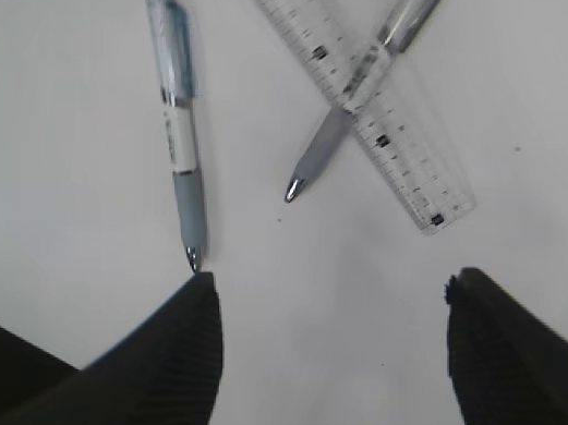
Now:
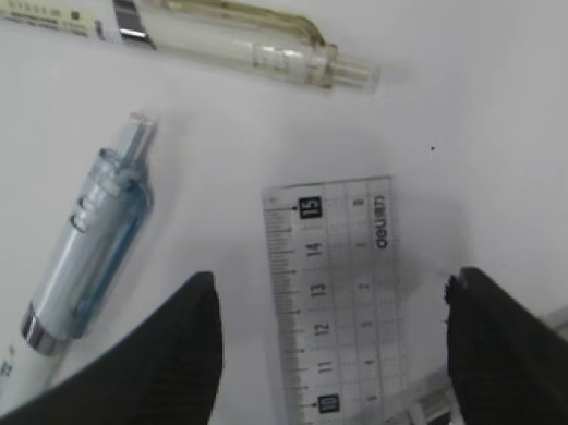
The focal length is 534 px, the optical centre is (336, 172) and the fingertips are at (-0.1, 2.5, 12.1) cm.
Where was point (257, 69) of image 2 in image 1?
out of view
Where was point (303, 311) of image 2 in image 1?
[277, 8]
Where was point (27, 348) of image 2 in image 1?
[173, 109]
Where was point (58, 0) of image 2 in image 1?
out of view
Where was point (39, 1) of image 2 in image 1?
out of view
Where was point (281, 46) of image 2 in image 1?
out of view
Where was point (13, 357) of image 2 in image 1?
[167, 117]
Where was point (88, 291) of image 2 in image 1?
[183, 70]
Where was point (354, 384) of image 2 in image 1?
[327, 35]
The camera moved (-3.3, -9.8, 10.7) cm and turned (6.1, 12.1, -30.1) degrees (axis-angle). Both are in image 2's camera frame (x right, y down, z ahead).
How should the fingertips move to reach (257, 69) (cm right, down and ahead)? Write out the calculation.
Same point in image 1: out of view, so can't triangulate
Depth ~ 12.8 cm
Right of the camera = (x - centre x) * depth / focal length = (257 - 336) * 12.8 / 534 = -1.9 cm
Down from the camera = (y - centre y) * depth / focal length = (69 - 172) * 12.8 / 534 = -2.5 cm
Offset = (right, down, depth) - fingertips = (-1.9, -2.5, 12.8) - (-0.1, 2.5, 12.1) = (-1.8, -5.0, 0.7) cm
Between the fingers? no
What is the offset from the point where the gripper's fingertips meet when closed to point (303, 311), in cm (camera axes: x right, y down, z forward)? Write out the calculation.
Same point in image 1: (277, 8)
Lens distortion: small
With the camera's turn undone = (277, 8) rotated by (-6.1, -12.1, 30.1) degrees = (245, 26)
Shift in y = 26 - 311 = -285 px
Pixels from centre = 26 - 172 = -146 px
Depth = (focal length * move down - pixels from centre * move ahead) / shift = (534 * (-9.8) - (-146) * 10.7) / (-285) = (-5233.2 - (-1562.2)) / (-285) = -3671 / (-285) = 12.9 cm
Right of the camera = (x - centre x) * depth / focal length = (303 - 336) * 12.9 / 534 = -0.8 cm
Down from the camera = (y - centre y) * depth / focal length = (311 - 172) * 12.9 / 534 = 3.4 cm
Offset = (right, down, depth) - fingertips = (-0.8, 3.4, 12.9) - (-0.1, 2.5, 12.1) = (-0.7, 0.9, 0.8) cm
Between the fingers? maybe
